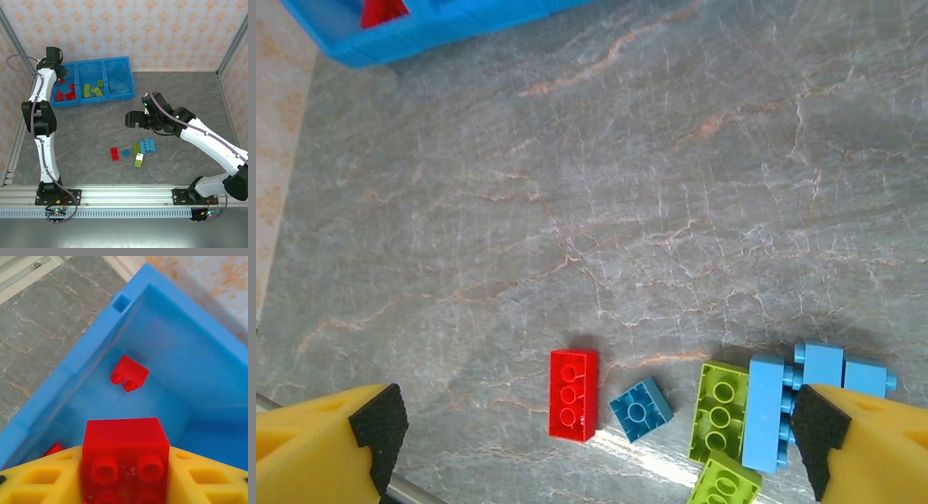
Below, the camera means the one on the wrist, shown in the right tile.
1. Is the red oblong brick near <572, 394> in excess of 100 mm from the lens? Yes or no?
yes
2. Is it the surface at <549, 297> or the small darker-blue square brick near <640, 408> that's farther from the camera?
surface at <549, 297>
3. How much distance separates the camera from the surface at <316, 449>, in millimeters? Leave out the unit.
66
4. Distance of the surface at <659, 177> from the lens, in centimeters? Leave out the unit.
32.0
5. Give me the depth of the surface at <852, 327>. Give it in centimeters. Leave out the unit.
25.5
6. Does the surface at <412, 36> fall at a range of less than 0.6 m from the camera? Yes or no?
yes
